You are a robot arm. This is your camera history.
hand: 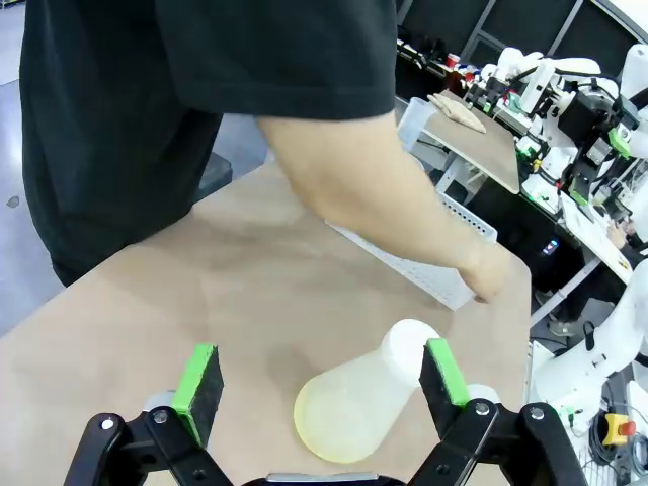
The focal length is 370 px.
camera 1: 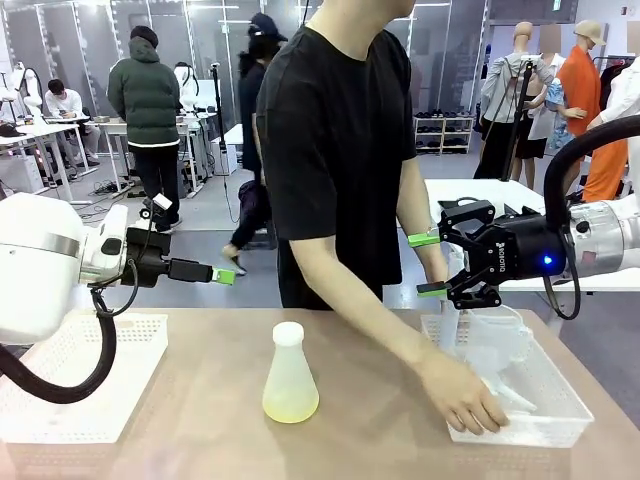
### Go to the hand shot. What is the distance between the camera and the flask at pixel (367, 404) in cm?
28.1

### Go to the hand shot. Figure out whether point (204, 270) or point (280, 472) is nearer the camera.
point (280, 472)

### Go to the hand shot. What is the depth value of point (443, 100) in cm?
198.9

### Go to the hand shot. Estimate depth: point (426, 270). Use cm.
59.1

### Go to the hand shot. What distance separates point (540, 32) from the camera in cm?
323.2

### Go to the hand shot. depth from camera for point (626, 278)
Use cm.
134.4

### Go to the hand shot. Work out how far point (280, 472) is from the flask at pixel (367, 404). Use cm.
12.4

